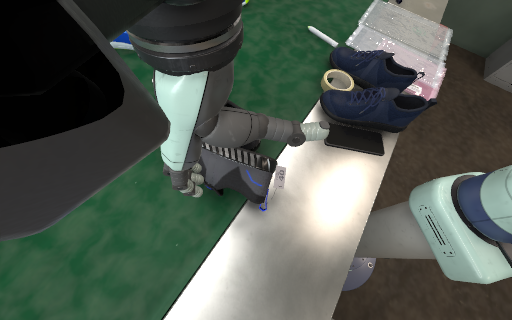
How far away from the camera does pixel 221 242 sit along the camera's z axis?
0.38m

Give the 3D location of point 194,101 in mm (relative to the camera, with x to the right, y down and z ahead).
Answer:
(-35, -33, 109)

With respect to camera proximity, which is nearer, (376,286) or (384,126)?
(384,126)

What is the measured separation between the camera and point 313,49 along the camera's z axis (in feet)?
2.23

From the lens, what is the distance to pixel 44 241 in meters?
0.35

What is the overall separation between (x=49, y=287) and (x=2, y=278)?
0.255 ft

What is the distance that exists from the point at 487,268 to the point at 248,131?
567 mm

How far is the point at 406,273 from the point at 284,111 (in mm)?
1234

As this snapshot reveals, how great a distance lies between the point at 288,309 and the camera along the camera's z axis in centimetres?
34.2

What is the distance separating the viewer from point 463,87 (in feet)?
6.27

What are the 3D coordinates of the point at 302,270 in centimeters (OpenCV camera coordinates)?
(8.9, 21.1, 37.1)

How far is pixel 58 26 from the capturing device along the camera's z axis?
0.02 m

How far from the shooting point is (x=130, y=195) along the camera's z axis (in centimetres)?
40.0

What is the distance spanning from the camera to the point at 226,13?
0.08 metres

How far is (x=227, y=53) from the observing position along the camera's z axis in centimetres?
9.7

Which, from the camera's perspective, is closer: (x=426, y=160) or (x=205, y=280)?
(x=205, y=280)

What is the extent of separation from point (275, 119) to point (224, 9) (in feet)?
0.31

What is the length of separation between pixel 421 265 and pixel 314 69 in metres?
1.29

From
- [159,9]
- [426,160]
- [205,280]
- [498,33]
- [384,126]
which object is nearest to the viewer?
[159,9]

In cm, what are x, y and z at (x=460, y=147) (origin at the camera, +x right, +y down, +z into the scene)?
(164.7, -10.1, 156.3)

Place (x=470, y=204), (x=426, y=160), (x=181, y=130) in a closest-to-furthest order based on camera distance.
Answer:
(x=181, y=130) → (x=470, y=204) → (x=426, y=160)

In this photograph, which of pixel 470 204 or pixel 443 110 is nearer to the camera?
pixel 470 204

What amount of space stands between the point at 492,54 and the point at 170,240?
3.49 m
